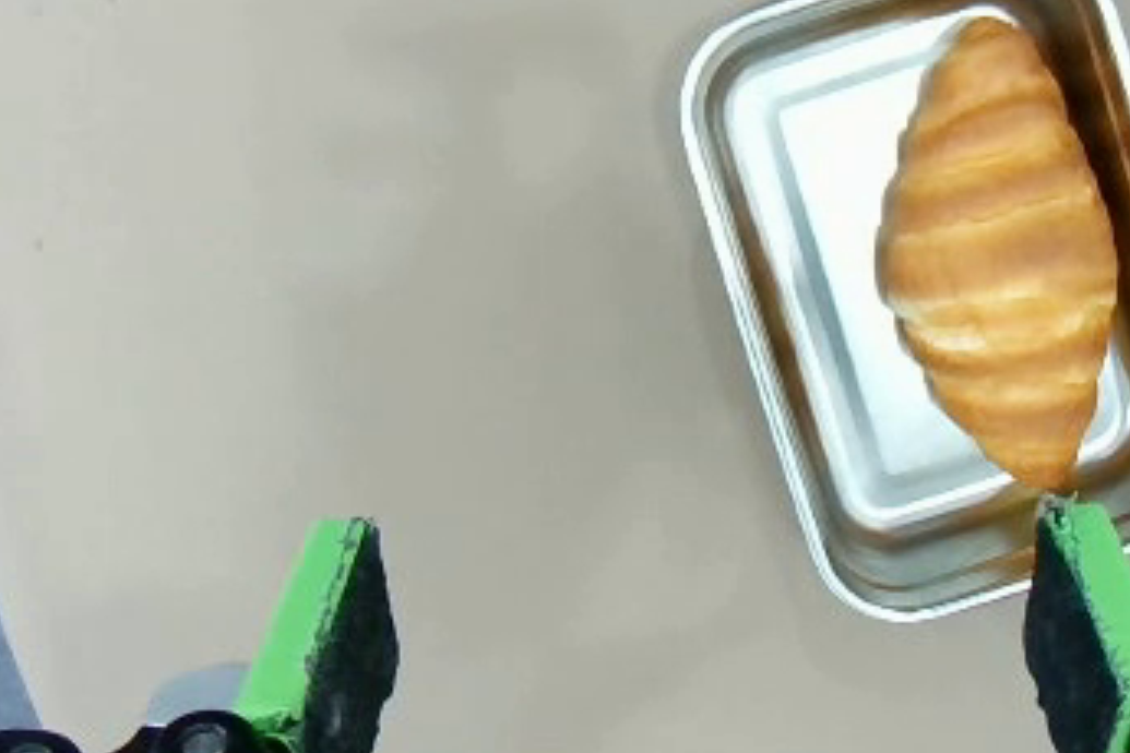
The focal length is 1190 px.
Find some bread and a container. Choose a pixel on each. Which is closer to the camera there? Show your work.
Bread: pixel (994, 250), depth ~ 33.0 cm
Container: pixel (797, 93), depth ~ 36.8 cm
Depths: 33.0 < 36.8
Answer: bread
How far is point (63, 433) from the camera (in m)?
0.40
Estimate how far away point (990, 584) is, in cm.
33.2
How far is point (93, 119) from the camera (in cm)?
38.8
